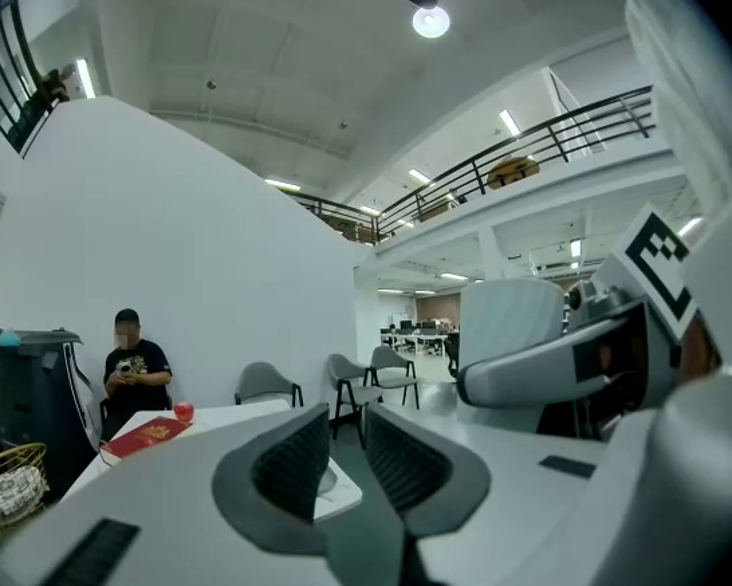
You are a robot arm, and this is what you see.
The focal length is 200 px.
What's the distance to the surface at (322, 356) from the camera position, in cm? Round it. Say it as you would aloud. Answer: one hundred eighty-seven centimetres
Point to a white table. Answer "absent" if you can't see it. Answer: (204, 421)
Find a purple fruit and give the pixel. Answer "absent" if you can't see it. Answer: absent
